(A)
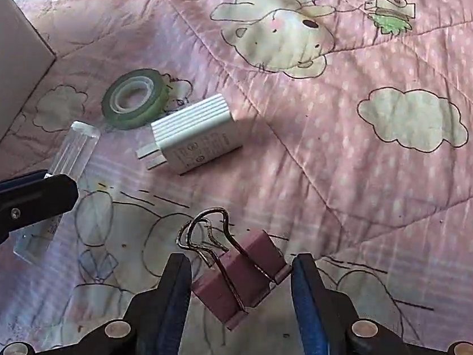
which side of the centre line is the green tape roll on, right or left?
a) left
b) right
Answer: a
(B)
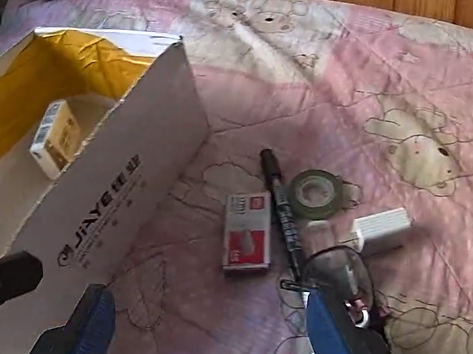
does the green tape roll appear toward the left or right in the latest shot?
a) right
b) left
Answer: a
